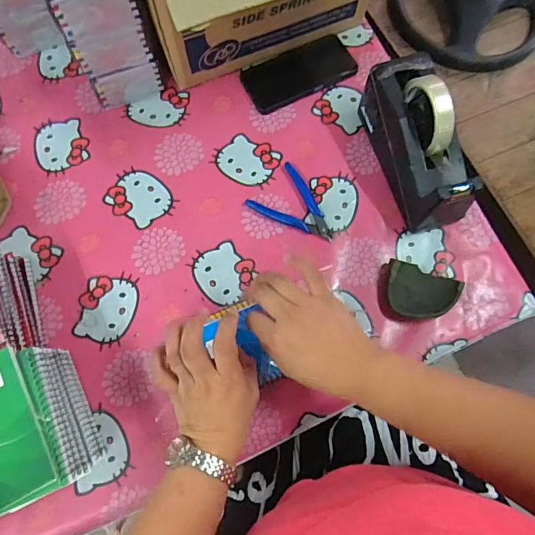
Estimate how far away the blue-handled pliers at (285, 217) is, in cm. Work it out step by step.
Edges: (245, 201), (331, 237)
Actual size across the view ≈ 12.6 cm
Size in pixels = √((331 − 245)² + (237 − 201)²) = 93 px
Focal length ≈ 410 px
Depth = focal length × actual size / size in pixels = 410 × 12.6 / 93 = 55.5 cm
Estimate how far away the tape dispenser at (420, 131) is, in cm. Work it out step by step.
Edges: (387, 61), (450, 224)
Actual size across the view ≈ 21.9 cm
Size in pixels = √((450 − 387)² + (224 − 61)²) = 175 px
Depth = focal length × actual size / size in pixels = 410 × 21.9 / 175 = 51.3 cm
